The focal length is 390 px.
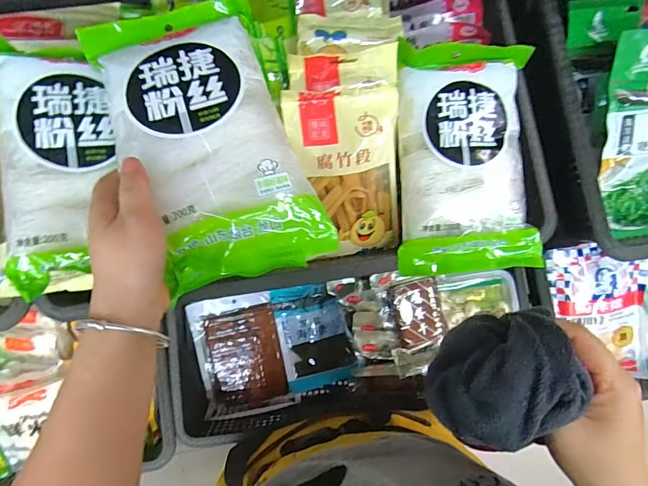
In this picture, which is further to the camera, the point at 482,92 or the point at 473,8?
the point at 473,8

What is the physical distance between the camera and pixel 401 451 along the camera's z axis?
0.320m

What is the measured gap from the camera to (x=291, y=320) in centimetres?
68.6

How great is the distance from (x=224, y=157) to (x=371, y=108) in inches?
7.00

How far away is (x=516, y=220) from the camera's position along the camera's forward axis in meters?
0.420

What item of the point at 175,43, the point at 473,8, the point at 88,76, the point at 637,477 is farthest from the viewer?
the point at 473,8

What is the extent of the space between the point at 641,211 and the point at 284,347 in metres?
0.548

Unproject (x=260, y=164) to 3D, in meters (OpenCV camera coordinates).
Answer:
(-0.049, -0.060, 0.300)

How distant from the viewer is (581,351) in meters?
0.254

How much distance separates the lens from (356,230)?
0.468m

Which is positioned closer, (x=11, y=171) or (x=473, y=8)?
(x=11, y=171)

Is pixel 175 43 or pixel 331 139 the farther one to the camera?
pixel 331 139

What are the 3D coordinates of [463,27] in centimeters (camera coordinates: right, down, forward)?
(17.1, -26.4, 48.0)

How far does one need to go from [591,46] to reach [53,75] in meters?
0.595

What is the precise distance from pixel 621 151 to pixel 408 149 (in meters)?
0.250

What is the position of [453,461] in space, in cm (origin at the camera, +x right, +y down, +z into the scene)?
(10.2, 17.1, 30.8)

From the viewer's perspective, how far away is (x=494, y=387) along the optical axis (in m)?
0.242

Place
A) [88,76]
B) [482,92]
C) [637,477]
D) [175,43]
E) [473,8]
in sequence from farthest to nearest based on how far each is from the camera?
[473,8], [482,92], [88,76], [175,43], [637,477]

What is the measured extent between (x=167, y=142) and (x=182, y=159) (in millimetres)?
19

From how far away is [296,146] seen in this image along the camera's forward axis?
40.8 centimetres

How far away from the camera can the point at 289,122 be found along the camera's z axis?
40.5cm

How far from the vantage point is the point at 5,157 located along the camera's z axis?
0.351 m

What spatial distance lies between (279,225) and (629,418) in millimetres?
262
